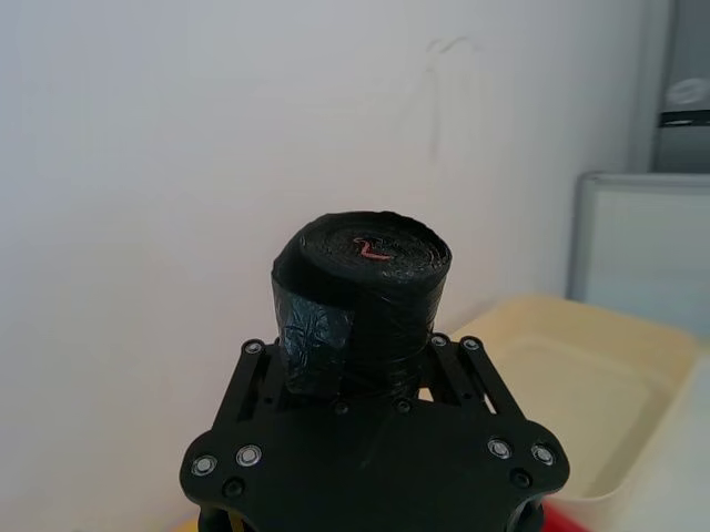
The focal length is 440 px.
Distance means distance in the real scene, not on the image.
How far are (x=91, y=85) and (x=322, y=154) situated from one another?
0.205 m

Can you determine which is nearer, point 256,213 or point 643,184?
point 256,213

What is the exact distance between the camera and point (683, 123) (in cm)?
85.4

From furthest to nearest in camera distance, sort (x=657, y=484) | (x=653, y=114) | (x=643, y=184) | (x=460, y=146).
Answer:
(x=653, y=114) > (x=643, y=184) > (x=460, y=146) > (x=657, y=484)

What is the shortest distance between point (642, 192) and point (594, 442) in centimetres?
47.3

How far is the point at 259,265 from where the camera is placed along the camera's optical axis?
1.393 feet

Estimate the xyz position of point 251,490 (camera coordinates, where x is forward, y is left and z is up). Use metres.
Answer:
(0.092, 0.022, -0.046)

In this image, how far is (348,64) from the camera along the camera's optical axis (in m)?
0.437

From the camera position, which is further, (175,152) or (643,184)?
(643,184)

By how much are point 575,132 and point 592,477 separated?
0.577 m

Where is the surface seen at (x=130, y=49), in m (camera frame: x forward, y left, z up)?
(0.315, 0.164, 0.161)

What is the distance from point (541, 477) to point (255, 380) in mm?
85

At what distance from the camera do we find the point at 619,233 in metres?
0.785

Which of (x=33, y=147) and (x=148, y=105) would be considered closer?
(x=33, y=147)

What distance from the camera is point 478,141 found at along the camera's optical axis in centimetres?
59.9

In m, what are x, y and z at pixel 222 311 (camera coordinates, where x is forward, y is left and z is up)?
(0.411, 0.125, -0.038)

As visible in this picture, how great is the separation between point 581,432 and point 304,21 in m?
0.524

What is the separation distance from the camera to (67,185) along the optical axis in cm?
31.0

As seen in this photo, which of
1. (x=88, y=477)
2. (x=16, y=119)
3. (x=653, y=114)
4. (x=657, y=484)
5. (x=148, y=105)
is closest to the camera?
(x=16, y=119)

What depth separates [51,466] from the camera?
1.135ft

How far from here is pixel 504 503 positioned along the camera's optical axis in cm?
9.0

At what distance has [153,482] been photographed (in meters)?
0.403

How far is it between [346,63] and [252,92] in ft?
0.362
